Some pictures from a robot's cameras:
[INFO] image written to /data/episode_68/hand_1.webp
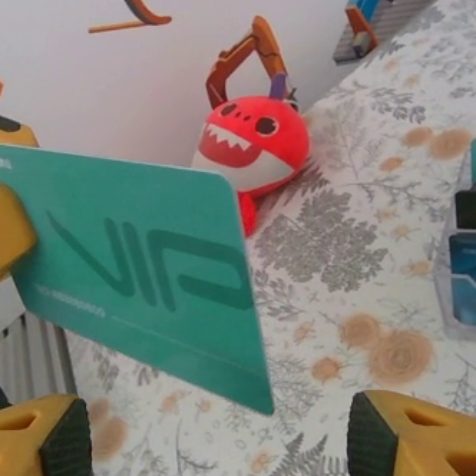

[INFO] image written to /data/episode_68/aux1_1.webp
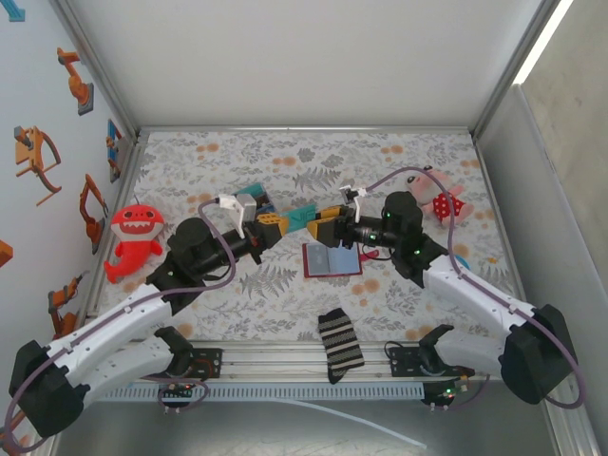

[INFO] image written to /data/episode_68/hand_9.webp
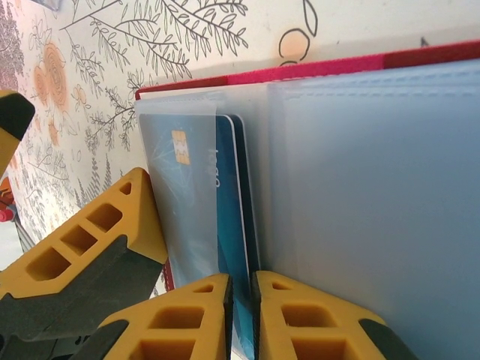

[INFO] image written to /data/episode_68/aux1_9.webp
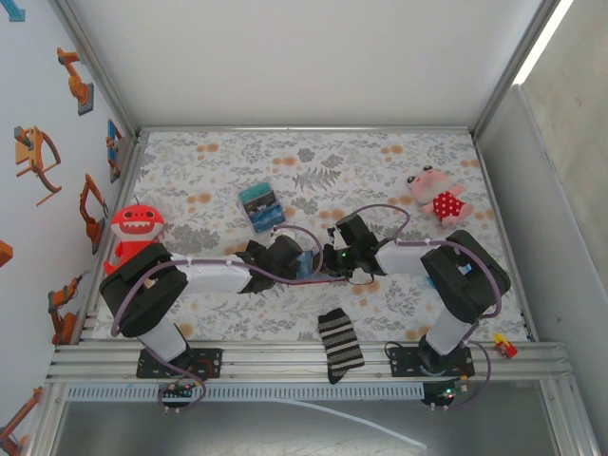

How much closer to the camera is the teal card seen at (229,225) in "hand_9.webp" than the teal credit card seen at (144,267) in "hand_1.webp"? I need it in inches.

1.0 inches

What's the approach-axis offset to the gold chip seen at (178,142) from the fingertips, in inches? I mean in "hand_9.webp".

1.0 inches

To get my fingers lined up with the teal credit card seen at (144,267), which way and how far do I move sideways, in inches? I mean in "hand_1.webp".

0.6 inches left

